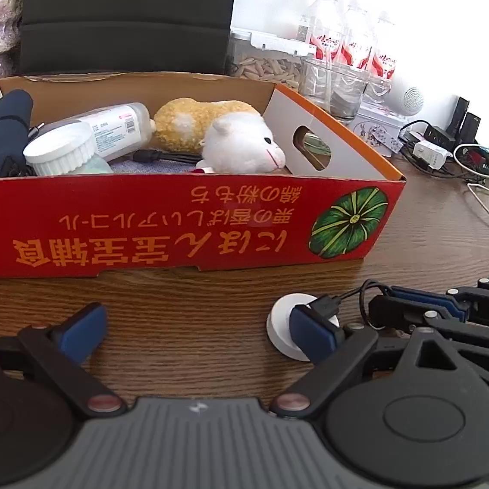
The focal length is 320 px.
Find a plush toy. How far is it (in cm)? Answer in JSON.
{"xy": [239, 142], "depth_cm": 22.3}
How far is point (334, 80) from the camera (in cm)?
34.6
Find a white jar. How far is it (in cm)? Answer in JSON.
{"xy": [67, 150], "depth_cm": 15.5}
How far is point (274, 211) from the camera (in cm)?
16.9
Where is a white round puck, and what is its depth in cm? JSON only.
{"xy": [278, 319], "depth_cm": 16.0}
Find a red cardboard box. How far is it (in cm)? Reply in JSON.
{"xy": [69, 224], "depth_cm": 14.8}
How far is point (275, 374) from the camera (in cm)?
14.6
